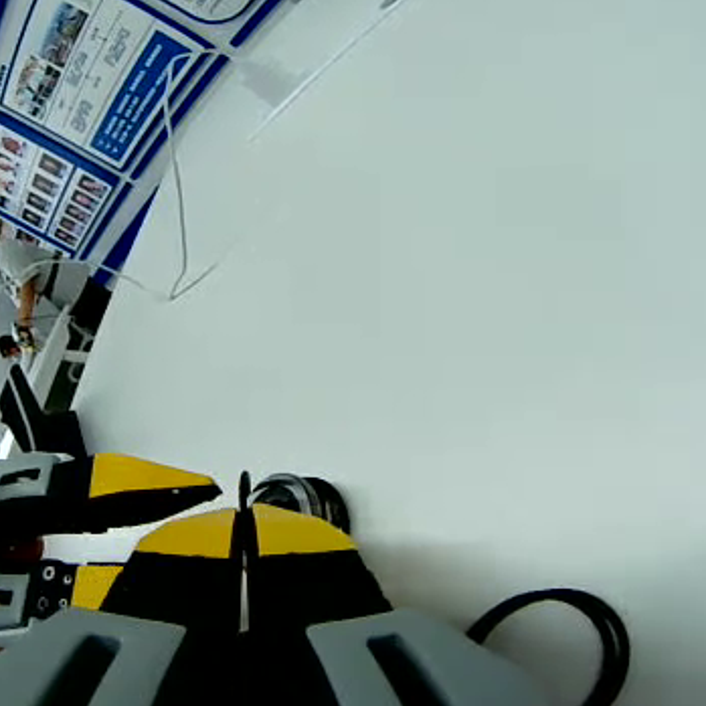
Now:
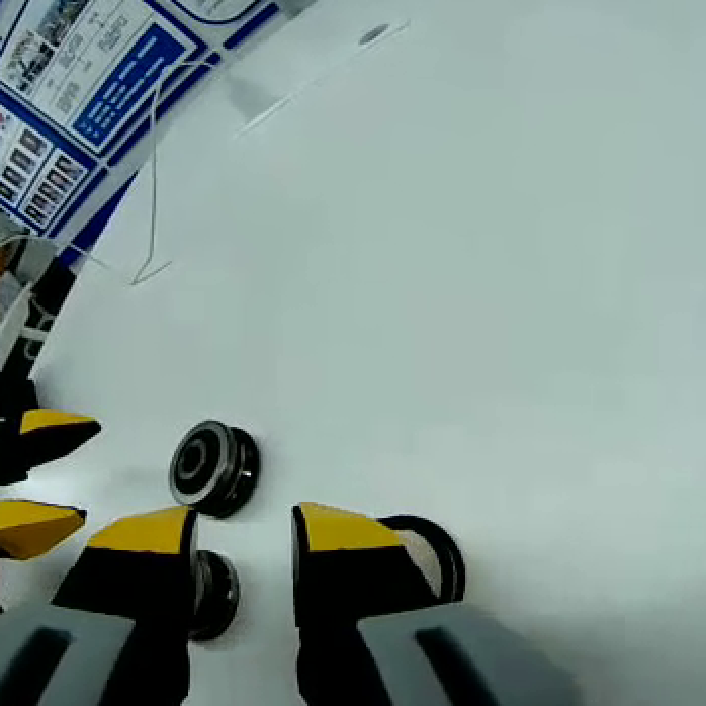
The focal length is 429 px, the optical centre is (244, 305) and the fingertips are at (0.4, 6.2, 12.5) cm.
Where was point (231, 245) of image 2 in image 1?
[273, 245]
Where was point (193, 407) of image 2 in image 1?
[253, 445]
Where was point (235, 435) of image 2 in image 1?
[315, 489]
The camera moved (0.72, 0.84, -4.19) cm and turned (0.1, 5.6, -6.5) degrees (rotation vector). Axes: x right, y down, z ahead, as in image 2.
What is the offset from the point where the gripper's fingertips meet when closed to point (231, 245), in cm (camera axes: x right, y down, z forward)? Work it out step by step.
In image 1: (273, 245)
Lens distortion: small
With the camera's turn undone = (273, 245) rotated by (-0.1, -5.6, 6.5) degrees = (238, 247)
Shift in x = 238 - 231 = 7 px, too small to triangulate
Estimated depth ≈ 33.6 cm
Right of the camera = (x - centre x) · depth / focal length = (231 - 244) · 33.6 / 429 = -1.0 cm
Down from the camera = (y - centre y) · depth / focal length = (245 - 305) · 33.6 / 429 = -4.7 cm
From the fingertips = (right, down, depth) - fingertips = (-1.0, -4.7, 33.6) - (0.4, 6.2, 12.5) = (-1.4, -10.9, 21.1) cm
Between the fingers? no
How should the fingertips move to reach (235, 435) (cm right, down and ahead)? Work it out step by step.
In image 1: (315, 489)
Lens distortion: too large to triangulate
Estimated depth ≈ 17.7 cm
Right of the camera = (x - centre x) · depth / focal length = (235 - 244) · 17.7 / 429 = -0.4 cm
Down from the camera = (y - centre y) · depth / focal length = (435 - 305) · 17.7 / 429 = 5.4 cm
From the fingertips = (right, down, depth) - fingertips = (-0.4, 5.4, 17.7) - (0.4, 6.2, 12.5) = (-0.8, -0.8, 5.2) cm
Between the fingers? no
